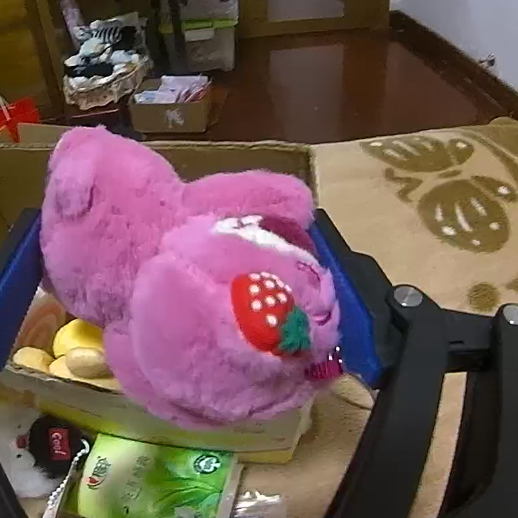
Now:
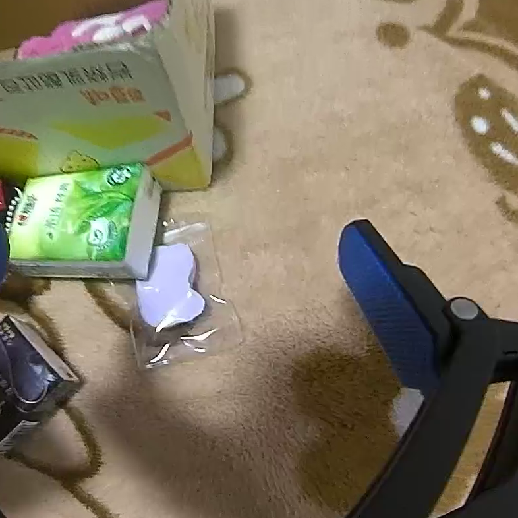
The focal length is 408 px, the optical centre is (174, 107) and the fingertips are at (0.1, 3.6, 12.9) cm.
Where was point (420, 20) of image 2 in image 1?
[507, 273]
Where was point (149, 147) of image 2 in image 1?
[246, 447]
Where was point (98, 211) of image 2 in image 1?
[183, 499]
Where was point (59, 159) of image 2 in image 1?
[141, 434]
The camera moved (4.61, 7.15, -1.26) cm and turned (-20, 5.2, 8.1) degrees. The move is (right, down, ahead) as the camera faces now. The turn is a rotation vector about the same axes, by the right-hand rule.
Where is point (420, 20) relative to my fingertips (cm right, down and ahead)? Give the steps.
Match in image 1: (507, 273)
Lens distortion: too large to triangulate
Estimated depth ≈ 25.7 cm
Right of the camera ≈ 18.1 cm
Down from the camera ≈ -6.4 cm
Offset = (right, down, depth) − fingertips = (18.1, -6.4, 25.7) − (0.1, 3.6, 12.9) = (18.0, -10.0, 12.8) cm
Between the fingers? no
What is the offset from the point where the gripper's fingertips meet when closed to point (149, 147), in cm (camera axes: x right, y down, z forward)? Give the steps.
Match in image 1: (246, 447)
Lens distortion: too large to triangulate
Estimated depth ≈ 18.6 cm
Right of the camera = (x − centre x) × depth ÷ focal length = (149 − 174) × 18.6 ÷ 408 = -1.1 cm
Down from the camera = (y − centre y) × depth ÷ focal length = (147 − 107) × 18.6 ÷ 408 = 1.8 cm
Offset = (right, down, depth) − fingertips = (-1.1, 1.8, 18.6) − (0.1, 3.6, 12.9) = (-1.2, -1.8, 5.7) cm
Between the fingers? no
